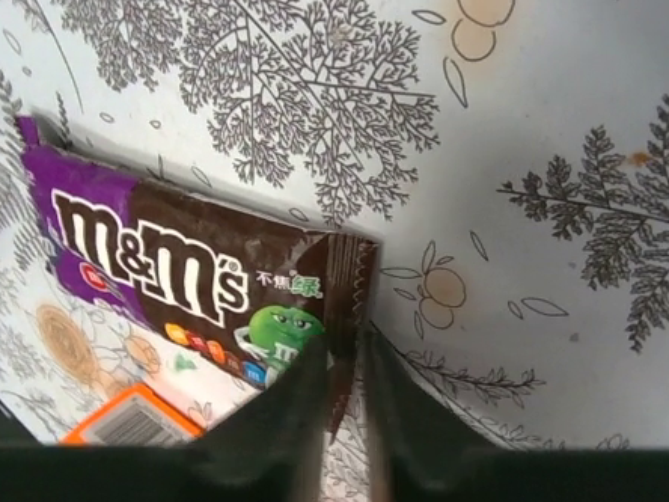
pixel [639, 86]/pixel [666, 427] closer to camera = Pixel [639, 86]
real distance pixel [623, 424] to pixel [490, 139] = 6.5 centimeters
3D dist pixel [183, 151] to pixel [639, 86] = 11.3 centimeters
